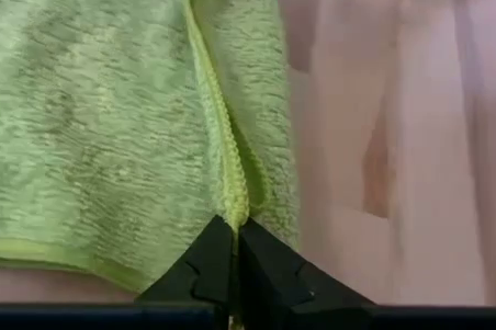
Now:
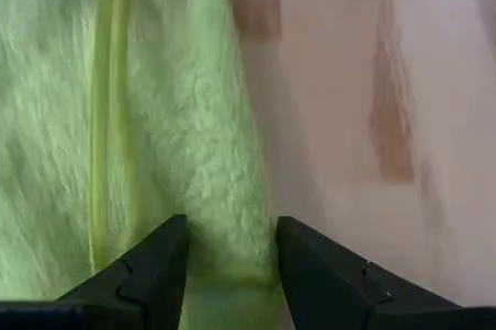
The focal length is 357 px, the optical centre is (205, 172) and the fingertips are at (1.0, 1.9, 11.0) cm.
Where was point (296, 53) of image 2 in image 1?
[320, 86]
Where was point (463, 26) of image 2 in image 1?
[450, 99]
